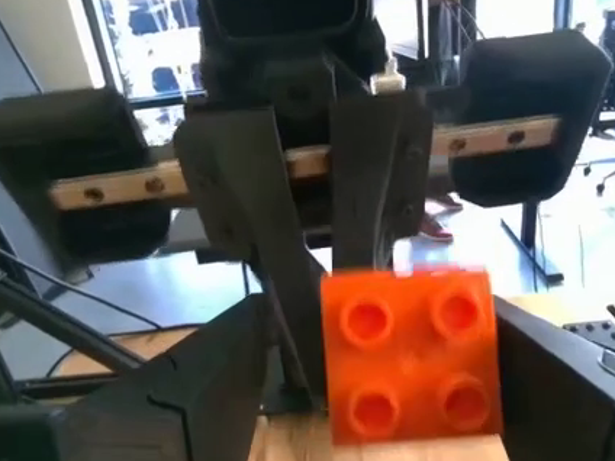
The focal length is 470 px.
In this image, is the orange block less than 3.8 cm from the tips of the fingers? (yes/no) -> Yes.
